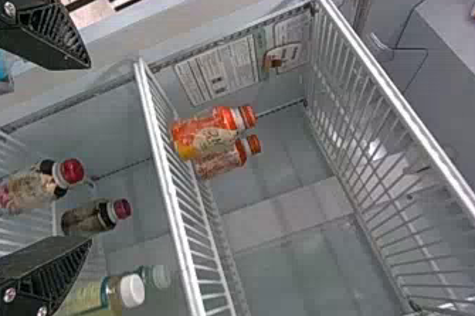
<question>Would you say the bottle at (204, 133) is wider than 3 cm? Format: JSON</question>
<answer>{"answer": true}</answer>
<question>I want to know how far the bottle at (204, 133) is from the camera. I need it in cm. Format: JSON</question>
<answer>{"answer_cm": 45.4}</answer>
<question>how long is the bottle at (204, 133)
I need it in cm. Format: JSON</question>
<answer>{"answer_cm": 12.5}</answer>
